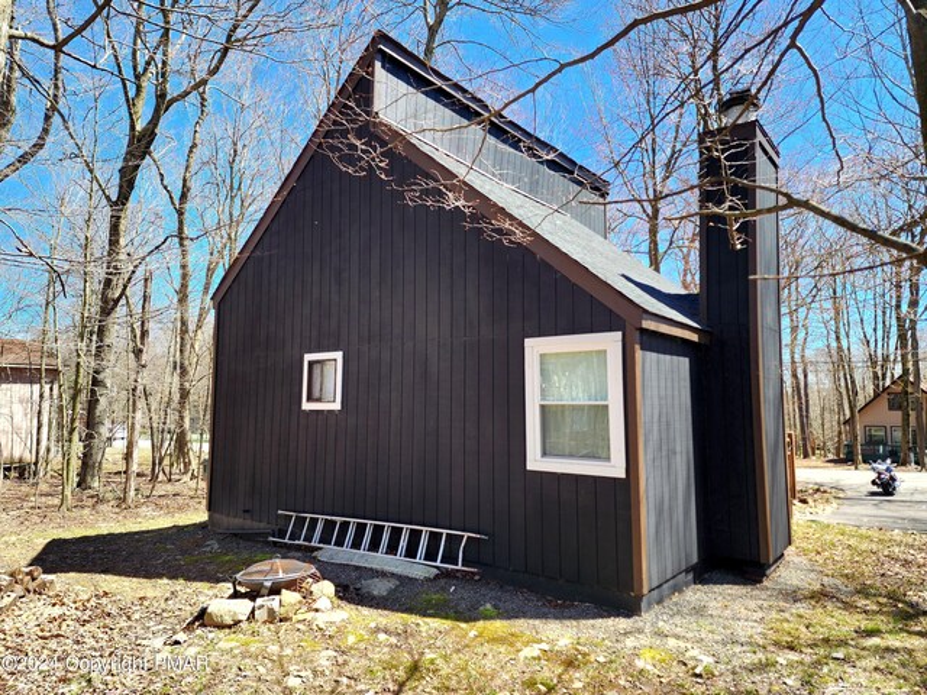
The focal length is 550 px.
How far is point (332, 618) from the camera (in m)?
4.449
